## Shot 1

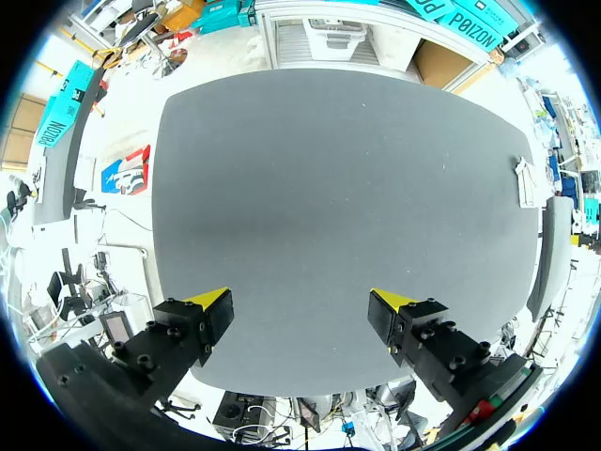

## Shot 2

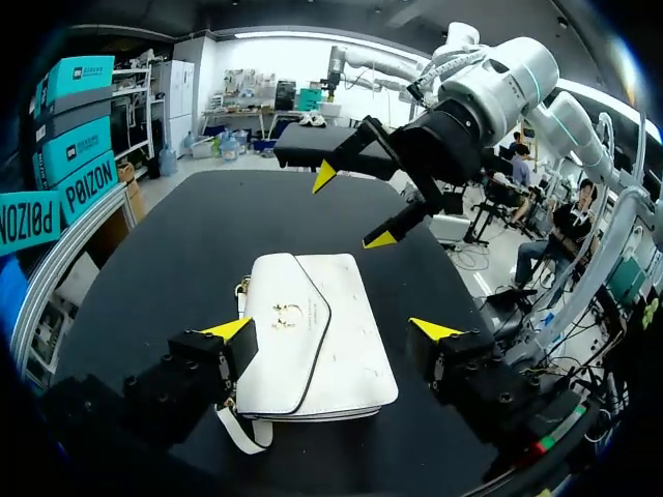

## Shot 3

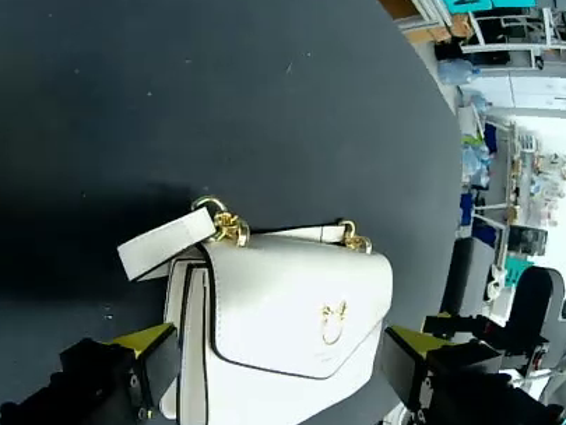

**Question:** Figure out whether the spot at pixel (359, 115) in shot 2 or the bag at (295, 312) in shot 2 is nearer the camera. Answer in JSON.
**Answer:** {"result": "bag at (295, 312) in shot 2"}

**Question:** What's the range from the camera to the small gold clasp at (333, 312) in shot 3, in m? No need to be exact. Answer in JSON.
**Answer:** {"result_m": 0.20}

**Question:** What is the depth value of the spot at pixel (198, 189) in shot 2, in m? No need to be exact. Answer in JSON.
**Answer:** {"result_m": 0.54}

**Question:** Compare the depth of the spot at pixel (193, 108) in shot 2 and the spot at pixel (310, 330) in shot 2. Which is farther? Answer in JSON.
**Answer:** {"result": "spot at pixel (193, 108) in shot 2"}

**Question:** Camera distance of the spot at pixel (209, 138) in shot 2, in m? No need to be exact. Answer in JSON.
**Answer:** {"result_m": 3.23}

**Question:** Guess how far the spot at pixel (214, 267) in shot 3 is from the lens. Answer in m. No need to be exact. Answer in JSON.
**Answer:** {"result_m": 0.14}

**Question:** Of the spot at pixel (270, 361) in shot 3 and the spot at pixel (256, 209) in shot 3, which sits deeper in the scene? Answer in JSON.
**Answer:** {"result": "spot at pixel (256, 209) in shot 3"}

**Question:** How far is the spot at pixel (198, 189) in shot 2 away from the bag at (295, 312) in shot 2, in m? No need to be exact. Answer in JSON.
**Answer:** {"result_m": 0.53}

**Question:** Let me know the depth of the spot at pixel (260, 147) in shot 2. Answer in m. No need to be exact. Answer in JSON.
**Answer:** {"result_m": 3.60}

